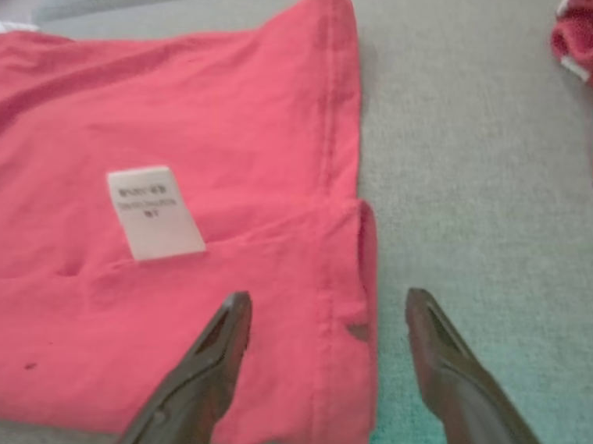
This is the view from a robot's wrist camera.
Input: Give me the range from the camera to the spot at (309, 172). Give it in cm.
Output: 17 cm
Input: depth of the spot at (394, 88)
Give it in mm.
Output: 210 mm
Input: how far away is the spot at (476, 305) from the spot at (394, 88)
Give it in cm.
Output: 13 cm
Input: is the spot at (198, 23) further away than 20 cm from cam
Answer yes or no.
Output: Yes
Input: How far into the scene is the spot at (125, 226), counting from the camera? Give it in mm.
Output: 137 mm
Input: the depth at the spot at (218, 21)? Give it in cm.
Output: 30 cm
